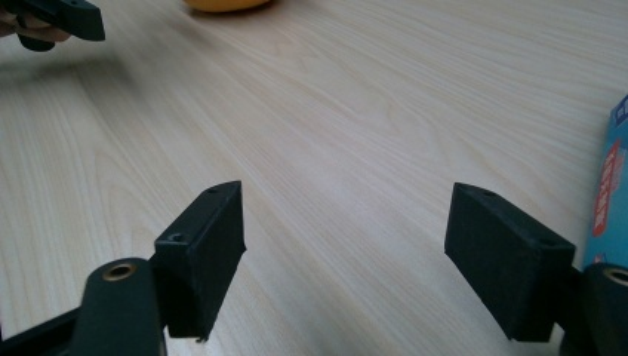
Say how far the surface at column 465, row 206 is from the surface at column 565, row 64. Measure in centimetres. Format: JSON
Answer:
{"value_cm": 23.8}
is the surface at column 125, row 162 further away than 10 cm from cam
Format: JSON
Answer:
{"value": true}
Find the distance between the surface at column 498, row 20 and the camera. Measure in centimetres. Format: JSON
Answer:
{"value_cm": 30.0}
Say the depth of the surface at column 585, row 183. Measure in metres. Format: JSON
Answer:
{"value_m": 0.175}
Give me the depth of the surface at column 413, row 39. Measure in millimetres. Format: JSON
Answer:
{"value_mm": 291}
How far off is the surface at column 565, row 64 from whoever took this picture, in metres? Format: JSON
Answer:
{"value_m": 0.247}
